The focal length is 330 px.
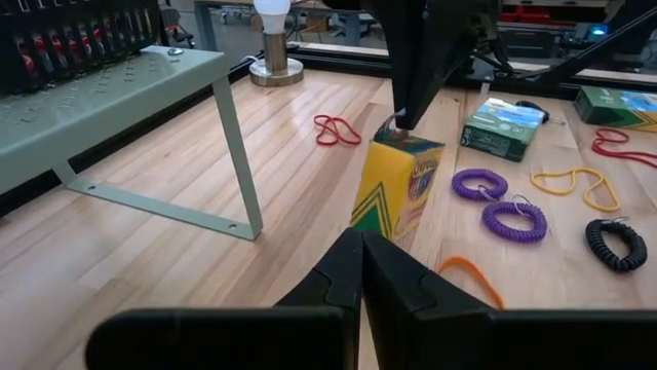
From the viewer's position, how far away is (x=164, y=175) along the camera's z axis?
366mm

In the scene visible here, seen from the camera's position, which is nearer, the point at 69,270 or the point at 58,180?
the point at 69,270

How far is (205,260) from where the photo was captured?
267 mm

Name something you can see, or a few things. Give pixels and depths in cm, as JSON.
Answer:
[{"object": "pale-green shelf", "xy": [113, 98], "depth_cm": 14.3}]

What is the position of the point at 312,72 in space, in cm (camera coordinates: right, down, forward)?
(-3.6, -22.2, 63.8)

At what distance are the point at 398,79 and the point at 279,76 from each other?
0.405 meters

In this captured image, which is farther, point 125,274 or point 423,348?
point 125,274

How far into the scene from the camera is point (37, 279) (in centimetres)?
25.4

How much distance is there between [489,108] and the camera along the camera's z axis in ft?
1.403

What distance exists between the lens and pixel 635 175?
35.6 centimetres

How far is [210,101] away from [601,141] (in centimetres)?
54.8

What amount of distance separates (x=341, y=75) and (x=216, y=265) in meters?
0.461

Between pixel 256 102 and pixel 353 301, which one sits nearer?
pixel 353 301

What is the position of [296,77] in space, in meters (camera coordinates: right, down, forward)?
(-0.062, -0.195, 0.585)

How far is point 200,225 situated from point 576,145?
443 millimetres

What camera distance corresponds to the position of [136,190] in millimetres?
343

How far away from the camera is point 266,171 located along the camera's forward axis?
369mm

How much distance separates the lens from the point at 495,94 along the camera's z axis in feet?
1.765
